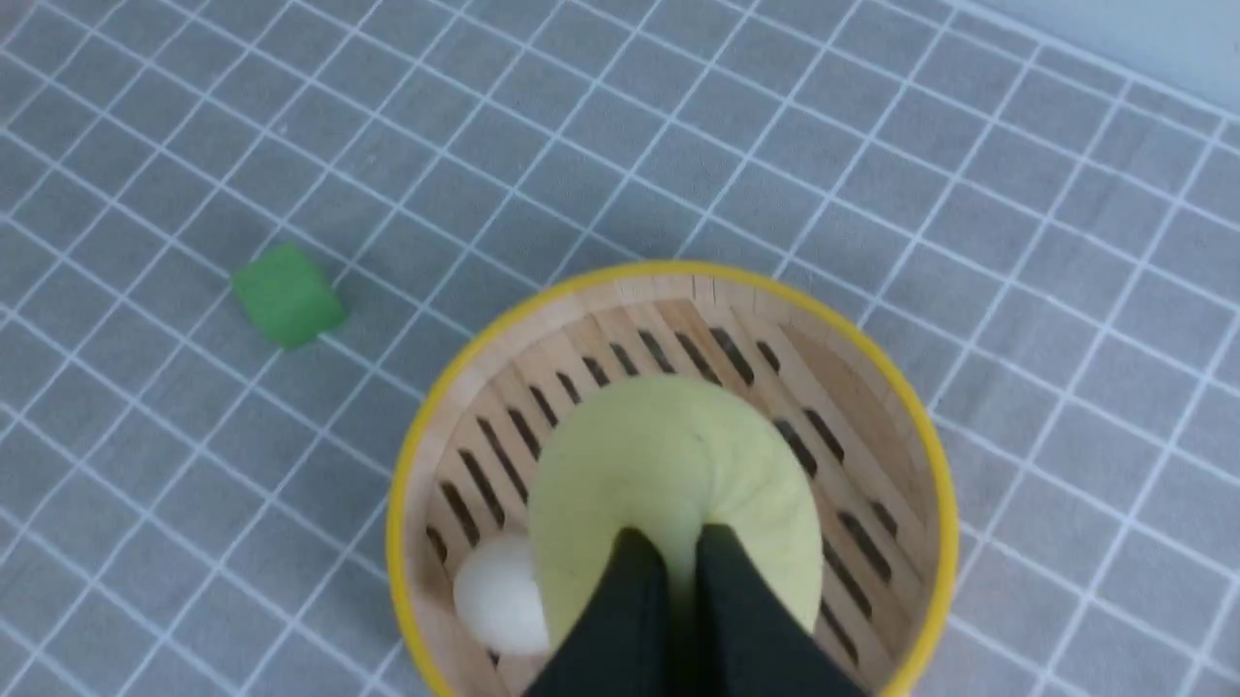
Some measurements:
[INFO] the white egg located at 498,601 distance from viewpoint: 35.5 cm
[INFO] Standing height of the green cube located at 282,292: 3.9 cm
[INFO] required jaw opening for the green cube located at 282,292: 4.0 cm
